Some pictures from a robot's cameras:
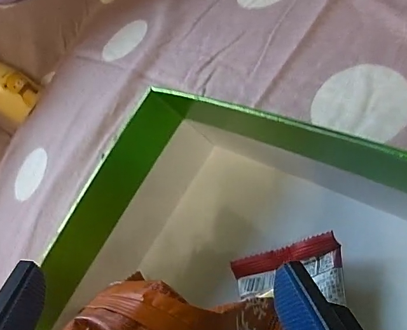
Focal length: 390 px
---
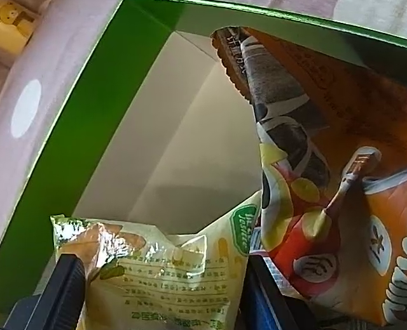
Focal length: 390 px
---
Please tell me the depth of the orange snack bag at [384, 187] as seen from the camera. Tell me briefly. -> About 9.2cm from the camera.
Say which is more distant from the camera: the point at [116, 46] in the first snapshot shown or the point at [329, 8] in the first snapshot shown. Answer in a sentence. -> That would be the point at [116, 46] in the first snapshot shown.
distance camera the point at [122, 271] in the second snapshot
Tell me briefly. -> 10.6cm from the camera.
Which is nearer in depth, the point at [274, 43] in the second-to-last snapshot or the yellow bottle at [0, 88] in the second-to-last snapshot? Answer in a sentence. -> The point at [274, 43] in the second-to-last snapshot is closer to the camera.
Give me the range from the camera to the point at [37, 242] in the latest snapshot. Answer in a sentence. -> Its depth is about 20.5cm.
